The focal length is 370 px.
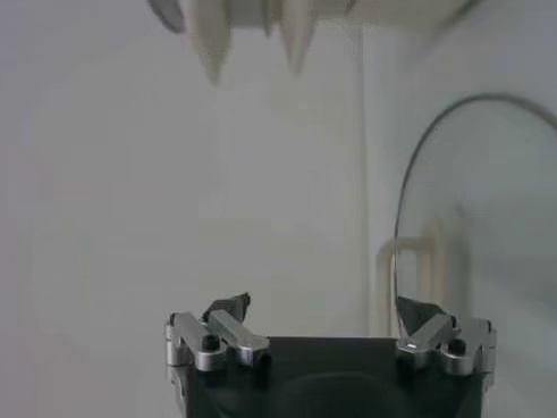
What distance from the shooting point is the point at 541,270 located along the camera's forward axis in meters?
0.20

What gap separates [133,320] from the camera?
21.20 inches

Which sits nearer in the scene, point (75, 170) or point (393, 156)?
point (393, 156)

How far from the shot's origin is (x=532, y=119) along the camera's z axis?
0.20m

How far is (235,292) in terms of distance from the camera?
0.54 m

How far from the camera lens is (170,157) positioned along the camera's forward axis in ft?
1.74

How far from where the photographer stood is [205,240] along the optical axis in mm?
534

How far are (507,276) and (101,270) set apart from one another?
50.1cm

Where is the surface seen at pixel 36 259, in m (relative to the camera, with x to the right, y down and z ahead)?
(-0.330, 0.069, 0.537)

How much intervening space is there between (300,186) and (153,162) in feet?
0.67

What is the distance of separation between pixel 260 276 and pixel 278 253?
0.04m

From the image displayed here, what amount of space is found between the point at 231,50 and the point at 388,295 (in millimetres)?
391

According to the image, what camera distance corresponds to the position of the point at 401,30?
1.218 feet

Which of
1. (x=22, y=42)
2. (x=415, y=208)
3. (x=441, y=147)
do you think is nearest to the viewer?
(x=441, y=147)

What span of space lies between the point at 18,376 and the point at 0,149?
31.2 centimetres

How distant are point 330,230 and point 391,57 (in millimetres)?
241

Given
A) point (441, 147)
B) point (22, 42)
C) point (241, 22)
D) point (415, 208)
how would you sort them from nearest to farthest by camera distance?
point (241, 22) < point (441, 147) < point (415, 208) < point (22, 42)

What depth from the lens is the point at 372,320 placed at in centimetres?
52.9

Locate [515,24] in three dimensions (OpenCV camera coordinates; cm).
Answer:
(13.9, -10.8, 20.7)

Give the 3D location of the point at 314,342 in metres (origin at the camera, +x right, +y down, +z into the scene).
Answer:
(0.017, 0.060, 0.167)

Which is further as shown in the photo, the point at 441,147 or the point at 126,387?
the point at 126,387

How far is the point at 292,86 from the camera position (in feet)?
1.73

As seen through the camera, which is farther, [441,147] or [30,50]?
[30,50]
